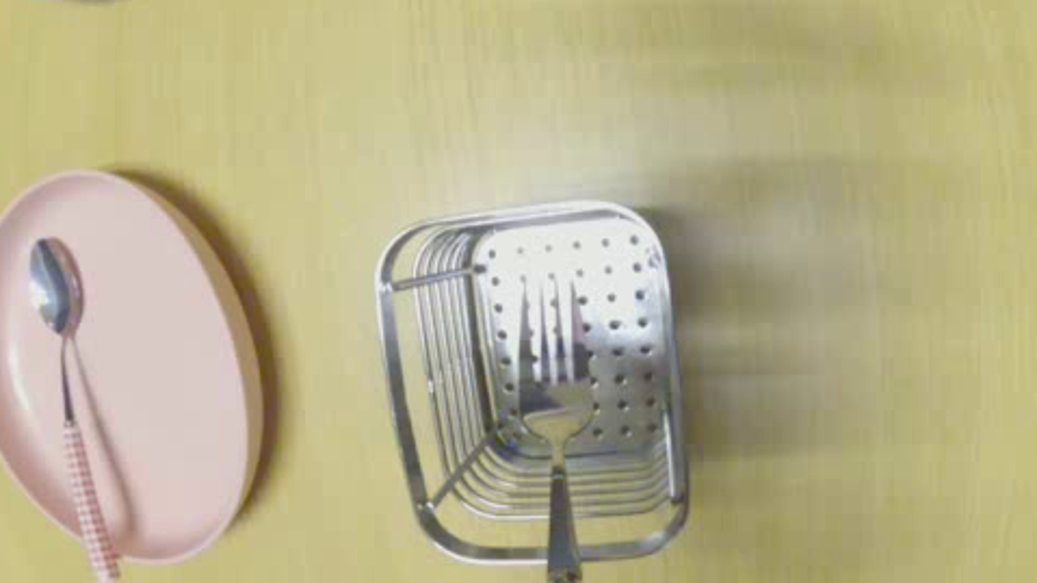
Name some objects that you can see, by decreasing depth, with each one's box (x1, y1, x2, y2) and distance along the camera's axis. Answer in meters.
spoon with checkered handle: [28, 238, 119, 583]; 0.277 m
metal wire basket: [375, 202, 688, 563]; 0.262 m

